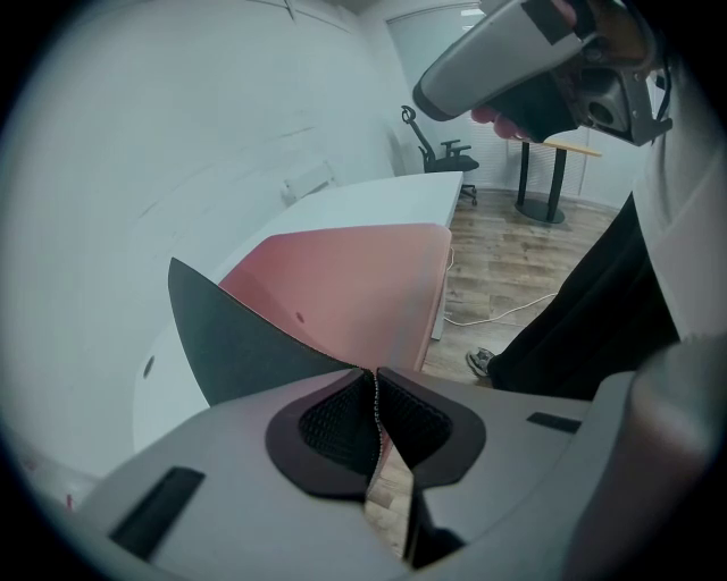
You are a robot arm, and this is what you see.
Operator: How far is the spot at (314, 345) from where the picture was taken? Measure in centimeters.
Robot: About 14.8 cm
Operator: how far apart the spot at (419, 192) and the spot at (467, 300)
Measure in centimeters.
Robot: About 84.1 cm
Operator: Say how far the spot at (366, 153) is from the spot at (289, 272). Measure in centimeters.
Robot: About 146.0 cm
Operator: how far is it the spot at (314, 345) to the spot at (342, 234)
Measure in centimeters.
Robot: About 18.9 cm
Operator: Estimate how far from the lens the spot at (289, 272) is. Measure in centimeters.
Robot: About 24.6 cm
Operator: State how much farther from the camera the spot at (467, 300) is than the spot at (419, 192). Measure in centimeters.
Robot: About 62.3 cm
